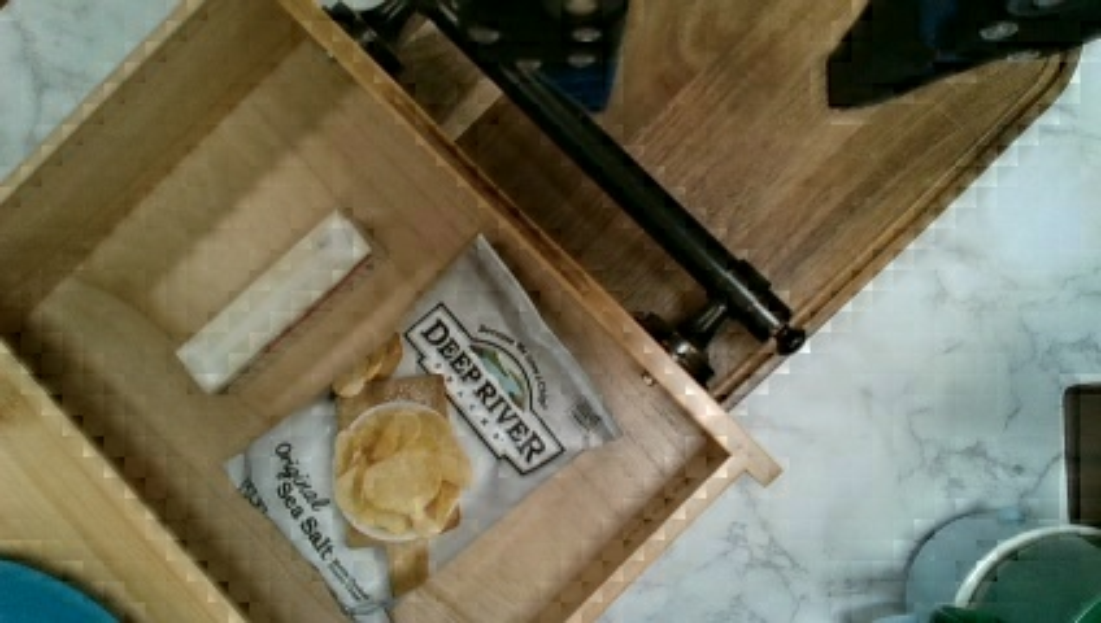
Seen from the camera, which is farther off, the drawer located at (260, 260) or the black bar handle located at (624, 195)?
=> The drawer
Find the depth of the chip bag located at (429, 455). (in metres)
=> Approx. 0.41 m
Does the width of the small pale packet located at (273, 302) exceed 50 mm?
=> No
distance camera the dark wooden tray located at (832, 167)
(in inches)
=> Approx. 18 in
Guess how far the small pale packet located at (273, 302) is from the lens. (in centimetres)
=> Approx. 43 cm
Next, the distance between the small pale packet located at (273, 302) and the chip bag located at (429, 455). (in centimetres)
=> Approx. 12 cm
